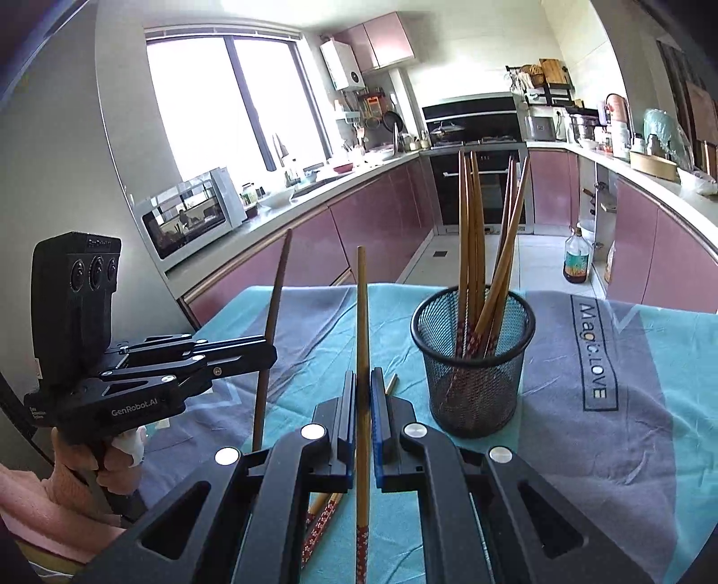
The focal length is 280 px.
**If I drew a straight line from point x=229, y=458 to point x=517, y=144, how long would it be? (Unit: centimetres)**
225.3

**How long would a straight line from point x=275, y=199 to point x=261, y=273 be? (Unit: centimetres)**
46.0

**Which lies at the greater depth: point x=377, y=243 or point x=261, y=273?**
point x=377, y=243

